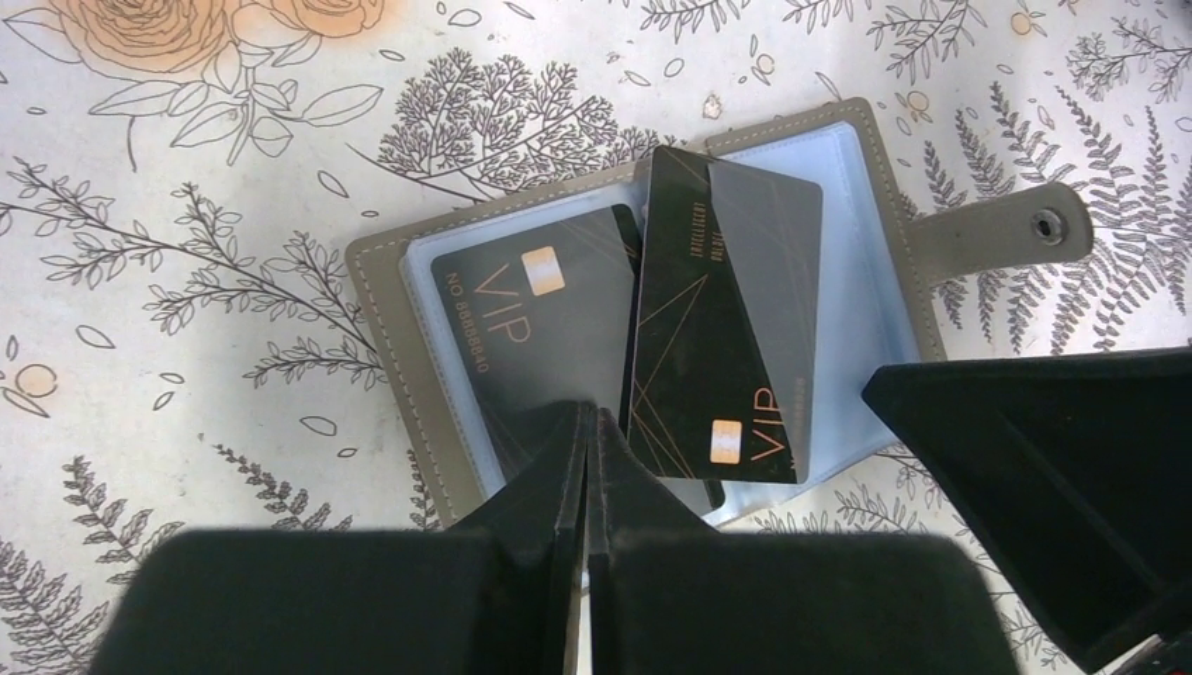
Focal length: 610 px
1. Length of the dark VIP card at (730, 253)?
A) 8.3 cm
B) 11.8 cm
A
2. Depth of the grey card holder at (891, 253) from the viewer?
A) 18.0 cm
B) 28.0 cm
A
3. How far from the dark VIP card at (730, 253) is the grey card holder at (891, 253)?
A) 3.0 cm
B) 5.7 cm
B
